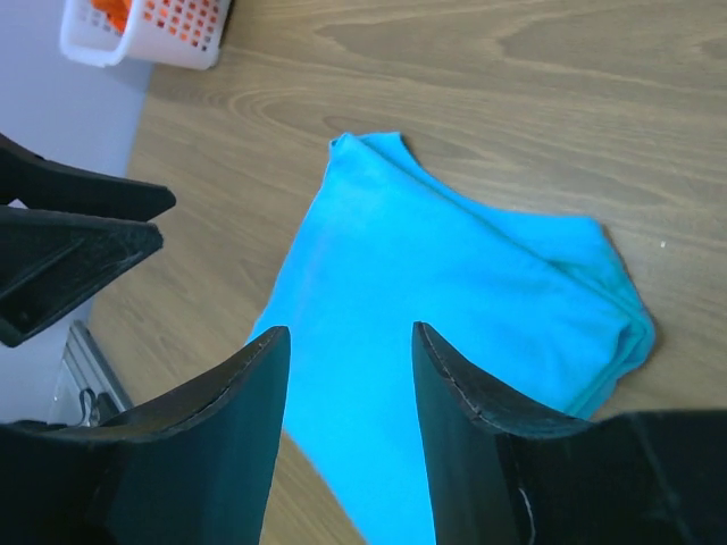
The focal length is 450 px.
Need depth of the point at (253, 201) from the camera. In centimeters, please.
43.2 cm or so.
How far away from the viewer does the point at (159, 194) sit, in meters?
It's about 0.296 m away.
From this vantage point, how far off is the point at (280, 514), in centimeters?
36.4 cm from the camera.
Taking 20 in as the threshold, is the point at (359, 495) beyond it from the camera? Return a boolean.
false
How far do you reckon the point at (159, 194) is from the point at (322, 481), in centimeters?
The distance is about 23.7 cm.
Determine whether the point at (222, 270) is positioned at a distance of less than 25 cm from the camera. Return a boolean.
false
